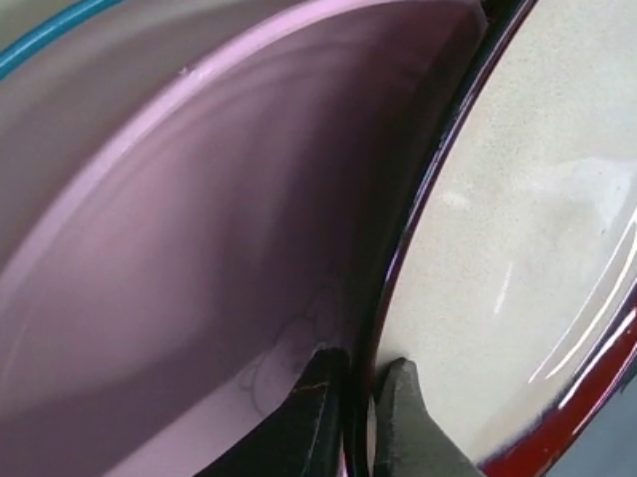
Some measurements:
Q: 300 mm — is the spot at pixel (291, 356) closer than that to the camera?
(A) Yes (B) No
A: A
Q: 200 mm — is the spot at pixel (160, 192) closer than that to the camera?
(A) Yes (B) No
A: A
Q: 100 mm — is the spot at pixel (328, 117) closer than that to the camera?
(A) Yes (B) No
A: B
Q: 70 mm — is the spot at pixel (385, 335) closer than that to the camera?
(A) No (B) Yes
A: A
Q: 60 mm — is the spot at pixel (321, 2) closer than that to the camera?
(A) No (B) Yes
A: A
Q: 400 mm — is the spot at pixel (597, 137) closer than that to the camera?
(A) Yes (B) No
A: A
